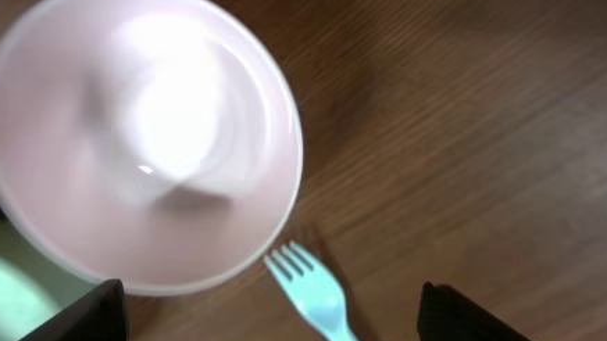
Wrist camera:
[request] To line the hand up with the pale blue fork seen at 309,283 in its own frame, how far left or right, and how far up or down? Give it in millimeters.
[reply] 12 millimeters right / 92 millimeters down.
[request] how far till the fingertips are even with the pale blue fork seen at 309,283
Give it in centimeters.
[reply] 10.6 centimeters.
